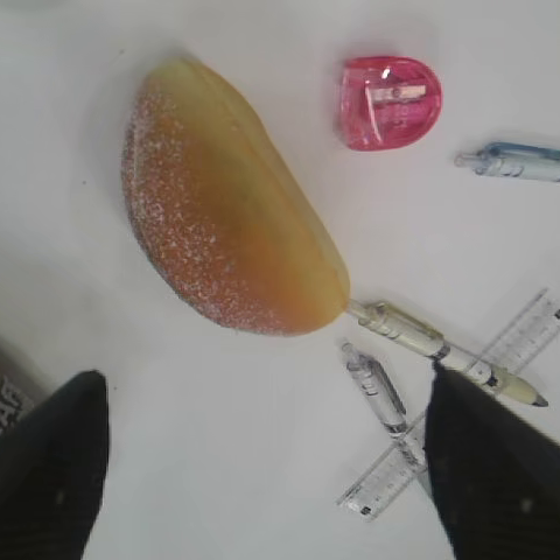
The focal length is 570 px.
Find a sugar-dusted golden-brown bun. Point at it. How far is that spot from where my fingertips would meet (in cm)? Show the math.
Where the fingertips would meet: at (269, 411), depth ~ 12.0 cm
Sugar-dusted golden-brown bun: at (228, 228), depth ~ 18.3 cm
Forward = object depth - fingertip depth = 18.3 - 12.0 = 6.3 cm
Right of the fingertips ~ -1.2 cm
Down from the fingertips ~ -4.2 cm
Distance = sqrt(forward**2 + right**2 + down**2) = sqrt(6.3**2 + (-1.2)**2 + (-4.2)**2) = 7.7 cm
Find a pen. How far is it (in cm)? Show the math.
Location: (503, 158)
Edge pixels: (542, 179), (545, 148)
Apparent size = sqrt((545 - 542)**2 + (179 - 148)**2) = 31 px
True size ~ 1.4 cm
Depth = focal length * true size / apparent size = 570 * 1.4 / 31 = 25.7 cm
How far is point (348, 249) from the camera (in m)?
0.265
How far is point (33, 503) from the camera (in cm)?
8.4
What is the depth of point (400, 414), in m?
0.306
